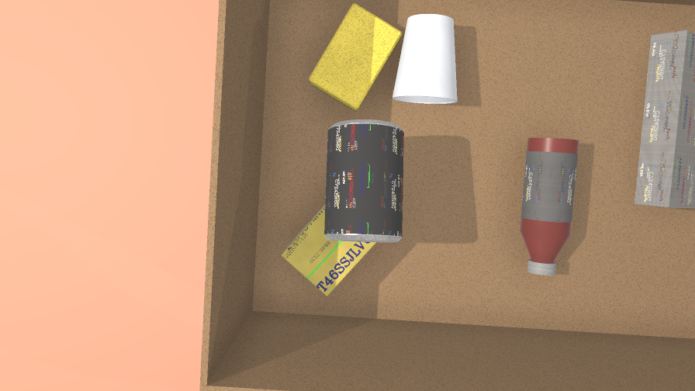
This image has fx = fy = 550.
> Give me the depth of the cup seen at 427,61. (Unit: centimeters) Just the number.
57.0
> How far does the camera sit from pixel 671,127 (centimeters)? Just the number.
56.1
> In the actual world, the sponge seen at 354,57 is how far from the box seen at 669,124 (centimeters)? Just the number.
33.2
